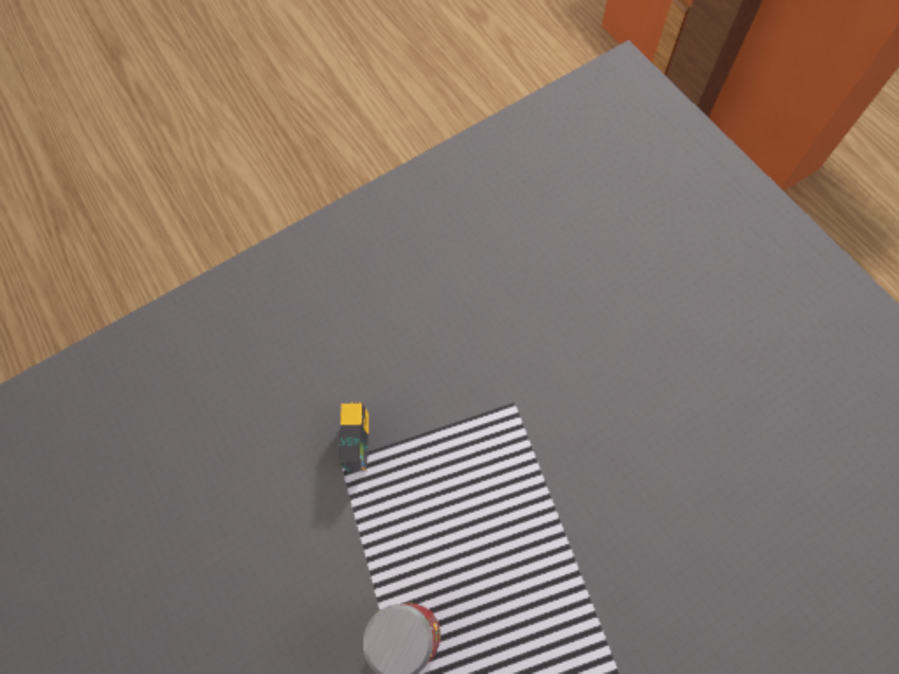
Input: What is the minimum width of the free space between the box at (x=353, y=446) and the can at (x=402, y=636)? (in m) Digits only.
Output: 0.158
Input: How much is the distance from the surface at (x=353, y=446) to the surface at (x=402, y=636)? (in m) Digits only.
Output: 0.220
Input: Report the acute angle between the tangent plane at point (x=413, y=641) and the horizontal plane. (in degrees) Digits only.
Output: 0
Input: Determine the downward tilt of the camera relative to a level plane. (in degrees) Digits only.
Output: 68
